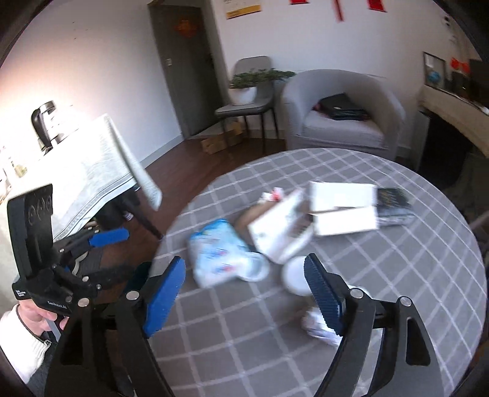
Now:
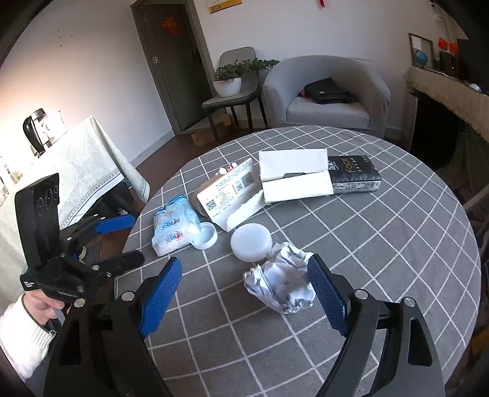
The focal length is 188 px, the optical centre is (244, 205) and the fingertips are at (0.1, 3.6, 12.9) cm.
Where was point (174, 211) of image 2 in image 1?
[218, 238]
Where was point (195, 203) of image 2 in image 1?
[242, 231]
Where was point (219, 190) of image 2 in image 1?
[271, 220]
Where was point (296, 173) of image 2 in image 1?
[345, 207]
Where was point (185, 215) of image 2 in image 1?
[232, 245]
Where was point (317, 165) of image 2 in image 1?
[364, 199]
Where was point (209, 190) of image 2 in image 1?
[261, 221]
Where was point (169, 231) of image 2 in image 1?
[216, 263]
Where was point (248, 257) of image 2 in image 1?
[303, 292]
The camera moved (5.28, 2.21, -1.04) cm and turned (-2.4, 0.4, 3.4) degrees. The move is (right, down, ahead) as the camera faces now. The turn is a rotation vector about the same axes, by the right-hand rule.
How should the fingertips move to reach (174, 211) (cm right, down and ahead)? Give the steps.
In image 1: (218, 238)
Lens distortion: small
Without the rotation = (218, 238) rotated by (2.4, -0.4, -3.4) degrees = (219, 231)
Parallax in x = 219 − 174 = 45 px
Pixels from centre = 219 − 244 = -25 px
Depth = (focal length × move right − pixels from centre × move ahead) / parallax = (188 × 5.28 − (-25) × (-1.04)) / 45 = (992.64 − 26) / 45 = 966.64 / 45 = 21.5 cm
Right of the camera ≈ -8.3 cm
Down from the camera ≈ 0.6 cm
Offset = (right, down, depth) − fingertips = (-8.3, 0.6, 21.5) − (0.1, 3.6, 12.9) = (-8.4, -3.0, 8.6) cm
Between the fingers? no
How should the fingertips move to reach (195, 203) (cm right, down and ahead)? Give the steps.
In image 1: (242, 231)
Lens distortion: small
Without the rotation = (242, 231) rotated by (2.4, -0.4, -3.4) degrees = (242, 223)
Parallax in x = 242 − 195 = 47 px
Pixels from centre = 242 − 244 = -2 px
Depth = (focal length × move right − pixels from centre × move ahead) / parallax = (188 × 5.28 − (-2) × (-1.04)) / 47 = (992.64 − 2.08) / 47 = 990.56 / 47 = 21.1 cm
Right of the camera = (x − centre x) × depth / focal length = (195 − 244) × 21.1 / 188 = -5.5 cm
Down from the camera = (y − centre y) × depth / focal length = (203 − 205) × 21.1 / 188 = -0.2 cm
Offset = (right, down, depth) − fingertips = (-5.5, -0.2, 21.1) − (0.1, 3.6, 12.9) = (-5.6, -3.8, 8.2) cm
Between the fingers? no
